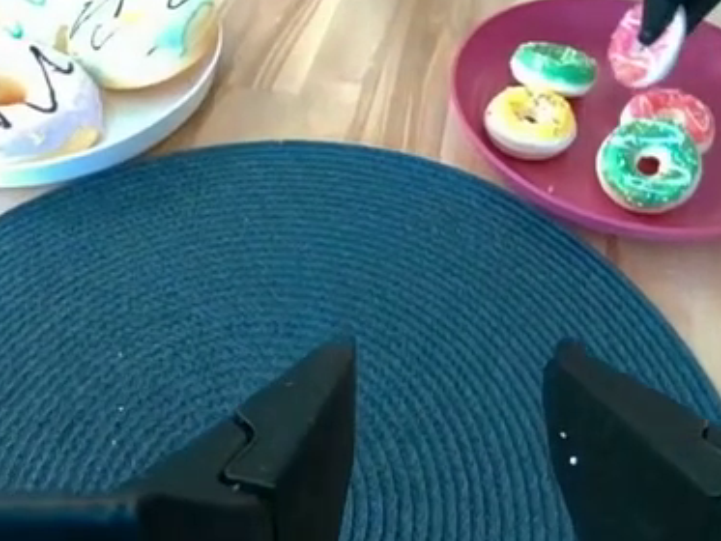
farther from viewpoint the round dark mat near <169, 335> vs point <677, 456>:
the round dark mat near <169, 335>
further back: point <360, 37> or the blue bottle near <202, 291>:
not found
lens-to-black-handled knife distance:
no black-handled knife in view
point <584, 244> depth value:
30.3 cm
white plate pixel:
<149, 113>
